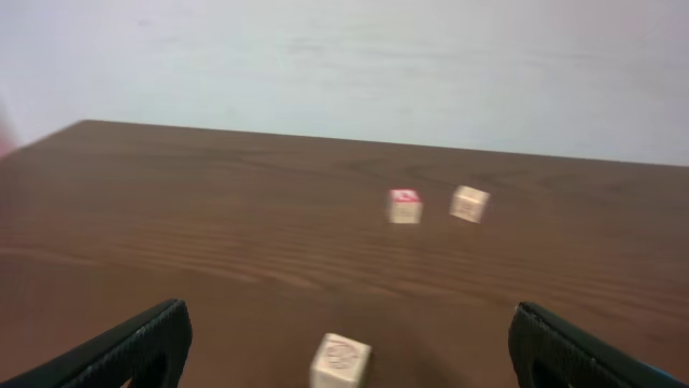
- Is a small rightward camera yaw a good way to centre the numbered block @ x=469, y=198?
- Yes
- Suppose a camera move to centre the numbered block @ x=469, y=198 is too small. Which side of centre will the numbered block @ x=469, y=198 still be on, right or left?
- Right
